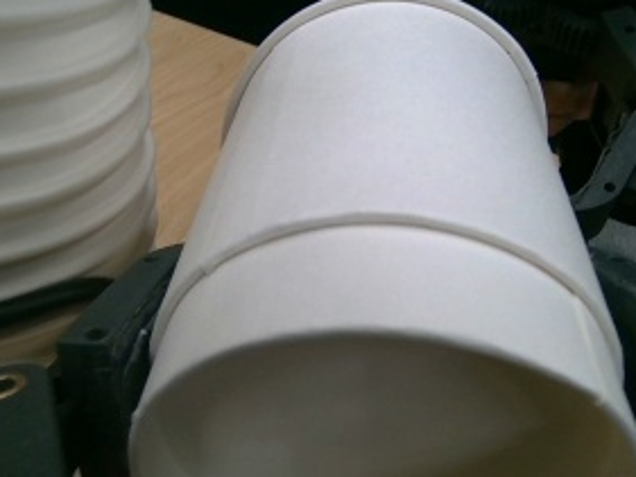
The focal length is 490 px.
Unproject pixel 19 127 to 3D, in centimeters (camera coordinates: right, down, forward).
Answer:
(-5.5, -2.0, 9.1)

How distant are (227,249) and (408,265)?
0.92 inches

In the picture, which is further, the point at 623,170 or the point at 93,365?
the point at 623,170

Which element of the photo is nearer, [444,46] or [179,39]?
[444,46]

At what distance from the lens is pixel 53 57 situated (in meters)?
0.09

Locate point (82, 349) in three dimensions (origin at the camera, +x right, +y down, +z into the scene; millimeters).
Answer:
(-32, 15, 66)

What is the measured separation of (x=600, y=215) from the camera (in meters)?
0.14

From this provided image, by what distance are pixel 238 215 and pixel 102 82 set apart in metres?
0.06

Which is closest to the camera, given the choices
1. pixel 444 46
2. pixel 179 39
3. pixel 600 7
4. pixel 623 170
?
pixel 444 46

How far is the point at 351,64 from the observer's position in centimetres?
8.2

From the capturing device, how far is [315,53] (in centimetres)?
8.8

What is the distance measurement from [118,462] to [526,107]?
0.289 ft

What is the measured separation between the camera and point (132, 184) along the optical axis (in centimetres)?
12.5

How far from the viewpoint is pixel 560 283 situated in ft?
0.20

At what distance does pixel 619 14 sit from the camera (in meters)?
0.16

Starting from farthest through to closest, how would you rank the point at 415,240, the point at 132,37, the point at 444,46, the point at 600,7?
the point at 600,7 > the point at 132,37 > the point at 444,46 > the point at 415,240

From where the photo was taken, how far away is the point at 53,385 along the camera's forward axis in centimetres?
6.6

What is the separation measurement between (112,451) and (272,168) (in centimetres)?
4.6

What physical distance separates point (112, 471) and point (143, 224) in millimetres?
81

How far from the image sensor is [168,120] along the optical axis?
401 millimetres

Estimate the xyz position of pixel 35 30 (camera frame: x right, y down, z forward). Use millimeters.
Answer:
(-49, -36, 85)

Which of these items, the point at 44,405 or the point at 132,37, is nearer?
the point at 44,405
